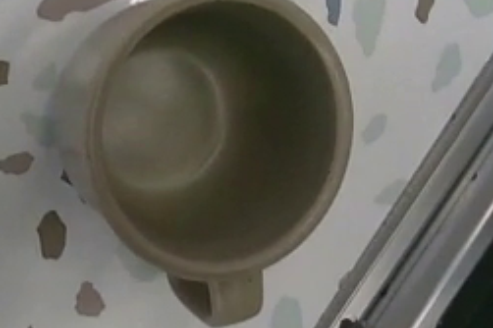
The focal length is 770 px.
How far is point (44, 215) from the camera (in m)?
0.214
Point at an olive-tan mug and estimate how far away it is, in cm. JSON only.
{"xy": [205, 103], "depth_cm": 21.6}
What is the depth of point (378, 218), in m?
0.257
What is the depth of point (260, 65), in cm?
19.7
